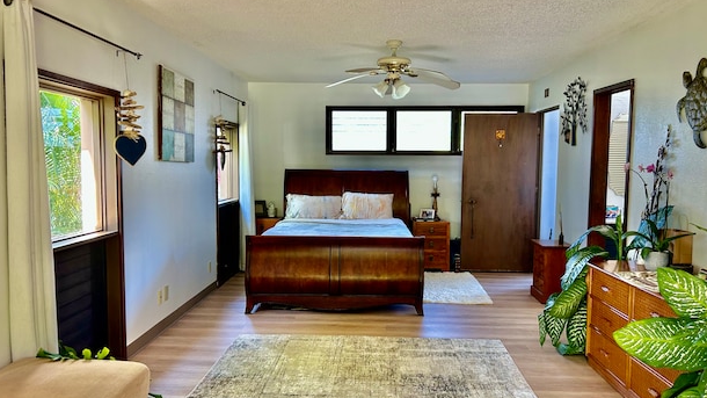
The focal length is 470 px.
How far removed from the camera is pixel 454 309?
4397 mm

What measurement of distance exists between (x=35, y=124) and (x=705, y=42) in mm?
3739

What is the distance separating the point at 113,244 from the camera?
3124 mm

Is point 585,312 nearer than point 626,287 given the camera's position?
No

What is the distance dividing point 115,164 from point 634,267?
3.48m

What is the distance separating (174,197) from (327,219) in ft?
6.63

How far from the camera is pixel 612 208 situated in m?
6.26

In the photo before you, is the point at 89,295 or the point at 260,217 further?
the point at 260,217

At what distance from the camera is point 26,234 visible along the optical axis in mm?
2159

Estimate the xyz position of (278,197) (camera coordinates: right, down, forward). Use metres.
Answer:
(-1.04, -0.02, 6.51)

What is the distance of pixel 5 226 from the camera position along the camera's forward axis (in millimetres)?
2164

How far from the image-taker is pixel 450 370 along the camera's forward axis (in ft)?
10.00

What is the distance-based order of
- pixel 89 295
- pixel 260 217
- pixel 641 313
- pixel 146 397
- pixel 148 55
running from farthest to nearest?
pixel 260 217
pixel 148 55
pixel 89 295
pixel 641 313
pixel 146 397

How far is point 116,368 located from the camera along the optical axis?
2.05 meters

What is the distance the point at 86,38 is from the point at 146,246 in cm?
151

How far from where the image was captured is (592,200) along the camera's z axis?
4312 millimetres

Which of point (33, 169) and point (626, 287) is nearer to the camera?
point (33, 169)

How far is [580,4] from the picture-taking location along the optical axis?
3075 millimetres

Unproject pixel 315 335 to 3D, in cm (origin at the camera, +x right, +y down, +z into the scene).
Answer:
(-30, 108, 368)

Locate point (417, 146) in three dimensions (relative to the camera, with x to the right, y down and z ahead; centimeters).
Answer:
(88, -71, 632)

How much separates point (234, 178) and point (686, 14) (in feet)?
15.6

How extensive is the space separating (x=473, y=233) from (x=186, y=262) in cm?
352

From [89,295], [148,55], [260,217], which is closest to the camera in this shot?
[89,295]
